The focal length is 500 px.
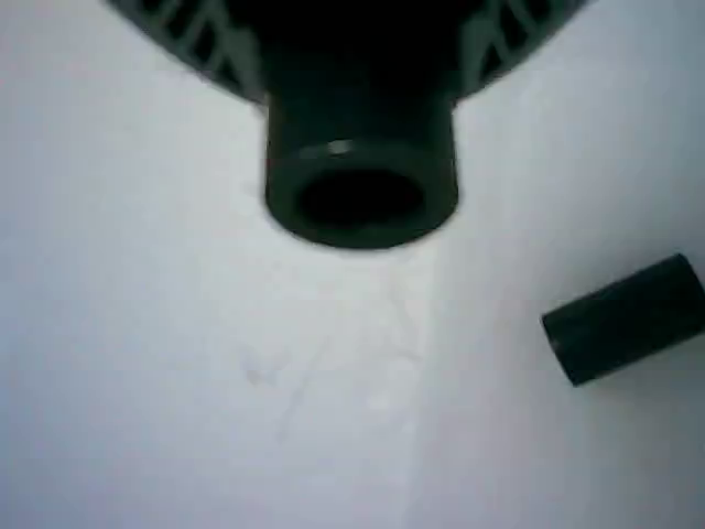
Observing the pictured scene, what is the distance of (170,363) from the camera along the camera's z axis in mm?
253

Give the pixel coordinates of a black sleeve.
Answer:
(362, 182)

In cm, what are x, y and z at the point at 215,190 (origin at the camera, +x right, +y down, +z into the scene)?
(-7.9, -4.0, 26.4)

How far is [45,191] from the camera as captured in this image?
25.2 centimetres

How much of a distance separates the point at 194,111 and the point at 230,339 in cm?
12.3

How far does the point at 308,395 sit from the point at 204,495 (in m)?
0.070

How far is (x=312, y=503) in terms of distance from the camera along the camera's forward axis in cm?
25.7

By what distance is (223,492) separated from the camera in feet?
0.823

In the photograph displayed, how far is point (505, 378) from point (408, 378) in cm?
5.5

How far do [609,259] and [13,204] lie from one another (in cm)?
32.0

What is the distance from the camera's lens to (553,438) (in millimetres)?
276

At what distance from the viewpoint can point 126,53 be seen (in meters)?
0.262

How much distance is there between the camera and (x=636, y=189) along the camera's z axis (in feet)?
0.955

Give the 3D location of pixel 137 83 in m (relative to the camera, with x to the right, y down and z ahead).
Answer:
(-0.119, -0.095, 0.262)

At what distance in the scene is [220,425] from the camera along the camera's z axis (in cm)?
25.4
